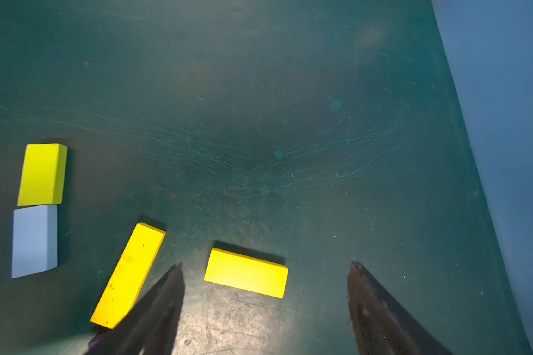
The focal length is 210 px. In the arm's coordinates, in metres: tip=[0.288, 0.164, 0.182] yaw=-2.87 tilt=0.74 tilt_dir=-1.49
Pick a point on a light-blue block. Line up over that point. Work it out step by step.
Light-blue block: at (34, 220)
Where the gripper would land: (237, 244)
Error right in the image ≈ -0.208 m
Error up in the image ≈ 0.024 m
Image right, in the arm's axes = (cos(yaw), sin(yaw)) = (cos(-2.87), sin(-2.87)) = (-0.963, -0.268)
Image up, in the arm's axes = (-sin(yaw), cos(yaw)) = (0.268, -0.963)
Move = error right × image right + error up × image up = -0.208 × (-0.963, -0.268) + 0.024 × (0.268, -0.963) = (0.207, 0.033) m
Goal = tip + move = (0.288, 0.164) + (0.207, 0.033) = (0.495, 0.197) m
Length of the move = √(0.207² + 0.033²) = 0.210 m
Already lined up (within 0.02 m)? 0.210 ≥ 0.02, so no
